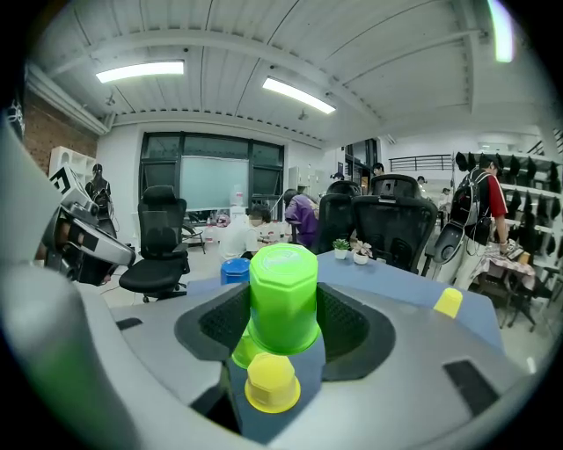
Which one's nearer, the spot at (x=280, y=170) or the spot at (x=195, y=196)?
Answer:
The spot at (x=195, y=196)
Which one's nearer, the spot at (x=309, y=281) or the spot at (x=268, y=127)?
Answer:
The spot at (x=309, y=281)
Which one's nearer, the spot at (x=365, y=213) or the spot at (x=234, y=188)?
Answer:
The spot at (x=365, y=213)
Let me know the depth of the spot at (x=335, y=287). (Unit: metres)
Answer:
About 0.08 metres
